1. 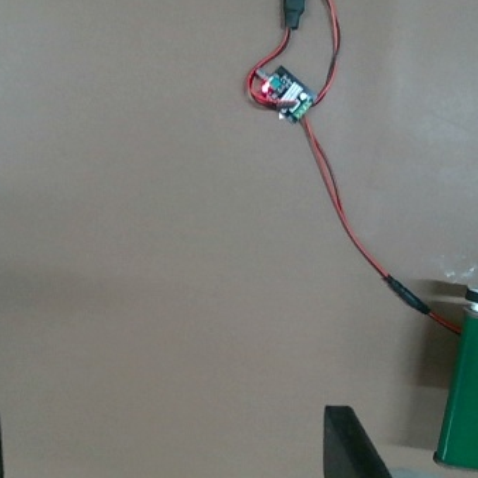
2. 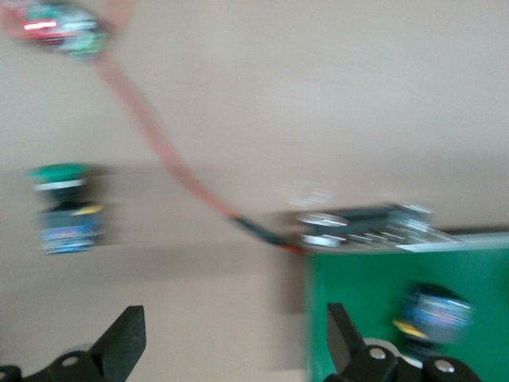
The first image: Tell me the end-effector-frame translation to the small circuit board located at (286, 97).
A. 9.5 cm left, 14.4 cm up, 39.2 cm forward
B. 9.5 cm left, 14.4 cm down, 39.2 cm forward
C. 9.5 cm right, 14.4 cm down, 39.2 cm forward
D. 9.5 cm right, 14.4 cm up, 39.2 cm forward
D

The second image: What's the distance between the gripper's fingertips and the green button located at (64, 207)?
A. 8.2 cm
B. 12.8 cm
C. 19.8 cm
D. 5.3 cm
C

